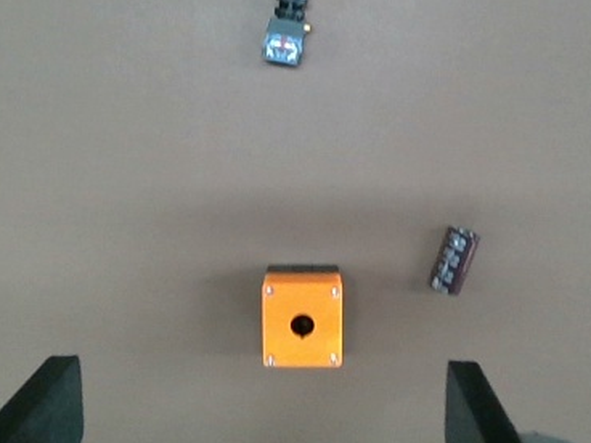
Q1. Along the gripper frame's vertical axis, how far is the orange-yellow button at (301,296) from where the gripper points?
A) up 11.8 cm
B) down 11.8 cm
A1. B

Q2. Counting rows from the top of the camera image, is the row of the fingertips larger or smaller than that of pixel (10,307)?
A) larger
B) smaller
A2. A

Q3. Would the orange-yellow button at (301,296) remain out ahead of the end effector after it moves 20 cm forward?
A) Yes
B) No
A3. A

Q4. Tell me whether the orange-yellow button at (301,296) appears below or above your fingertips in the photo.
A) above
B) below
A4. A

